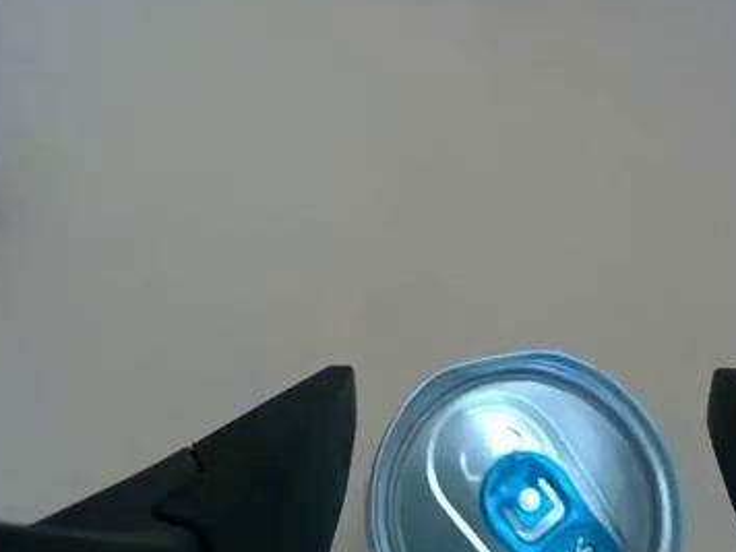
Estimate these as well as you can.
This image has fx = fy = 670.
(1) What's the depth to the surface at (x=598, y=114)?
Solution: About 32.6 centimetres.
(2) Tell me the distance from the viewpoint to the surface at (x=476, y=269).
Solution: About 28.0 centimetres.
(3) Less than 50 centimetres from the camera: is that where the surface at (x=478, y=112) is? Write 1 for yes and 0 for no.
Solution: 1
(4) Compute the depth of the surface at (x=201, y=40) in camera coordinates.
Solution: About 34.2 centimetres.
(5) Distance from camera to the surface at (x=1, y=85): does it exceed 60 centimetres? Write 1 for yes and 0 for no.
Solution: 0
